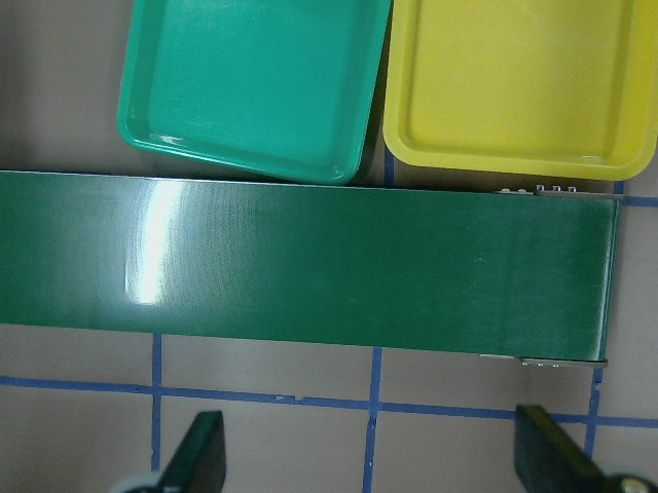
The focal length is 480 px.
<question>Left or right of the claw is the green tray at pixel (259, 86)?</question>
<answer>For the green tray at pixel (259, 86), it's left.</answer>
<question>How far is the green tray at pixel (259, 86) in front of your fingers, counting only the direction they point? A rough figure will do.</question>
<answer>About 36 cm, forward only.</answer>
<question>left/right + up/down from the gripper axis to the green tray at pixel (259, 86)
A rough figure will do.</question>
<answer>Go 9 cm to the left and 19 cm up.</answer>
